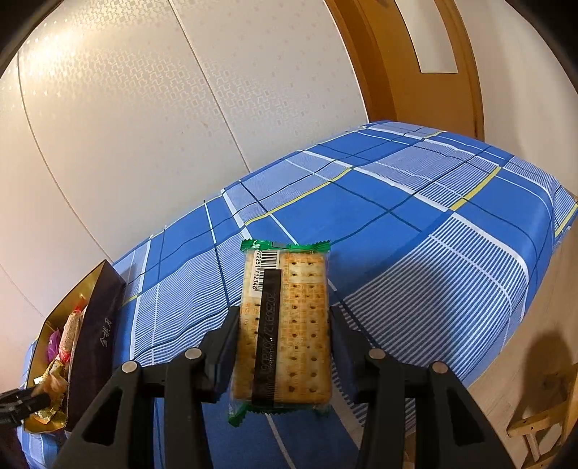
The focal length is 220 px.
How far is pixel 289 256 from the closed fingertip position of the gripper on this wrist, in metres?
0.033

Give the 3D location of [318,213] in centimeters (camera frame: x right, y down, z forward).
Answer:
(3.7, -4.1, 23.9)

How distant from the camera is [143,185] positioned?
0.379m

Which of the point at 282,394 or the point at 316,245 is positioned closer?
the point at 282,394

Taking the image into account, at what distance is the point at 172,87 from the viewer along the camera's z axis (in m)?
0.305

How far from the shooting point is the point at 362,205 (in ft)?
0.724

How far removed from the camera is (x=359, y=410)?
9.2 cm

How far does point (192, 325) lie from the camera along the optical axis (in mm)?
179

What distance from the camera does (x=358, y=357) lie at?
0.230 ft

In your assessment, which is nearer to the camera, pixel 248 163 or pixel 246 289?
pixel 246 289

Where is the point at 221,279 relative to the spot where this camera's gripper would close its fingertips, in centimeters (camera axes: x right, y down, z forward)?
(-6.4, -0.8, 8.6)

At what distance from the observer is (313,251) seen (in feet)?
0.429

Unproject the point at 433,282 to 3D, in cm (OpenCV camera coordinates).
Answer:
(10.4, 2.2, 13.0)

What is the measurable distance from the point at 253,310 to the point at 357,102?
1.939ft

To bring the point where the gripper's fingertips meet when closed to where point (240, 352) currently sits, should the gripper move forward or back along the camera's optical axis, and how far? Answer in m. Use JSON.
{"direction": "back", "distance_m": 0.037}

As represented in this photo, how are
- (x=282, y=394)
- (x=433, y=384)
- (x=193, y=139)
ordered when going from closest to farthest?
(x=433, y=384)
(x=282, y=394)
(x=193, y=139)

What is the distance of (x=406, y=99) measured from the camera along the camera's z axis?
48.3cm

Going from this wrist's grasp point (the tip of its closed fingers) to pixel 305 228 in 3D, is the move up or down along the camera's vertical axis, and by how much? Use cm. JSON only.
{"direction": "up", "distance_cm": 6.0}

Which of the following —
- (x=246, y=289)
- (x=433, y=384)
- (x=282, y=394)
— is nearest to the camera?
(x=433, y=384)

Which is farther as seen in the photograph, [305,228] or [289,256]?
[305,228]

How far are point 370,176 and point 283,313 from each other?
22.7 cm

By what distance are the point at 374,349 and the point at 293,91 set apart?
0.513m

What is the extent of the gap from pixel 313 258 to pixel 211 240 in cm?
19.1

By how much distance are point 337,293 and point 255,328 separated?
7.7 centimetres

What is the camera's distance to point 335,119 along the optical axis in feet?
1.553

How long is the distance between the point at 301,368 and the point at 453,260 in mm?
137

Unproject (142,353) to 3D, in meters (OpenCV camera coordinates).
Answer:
(-0.143, 0.103, 0.173)
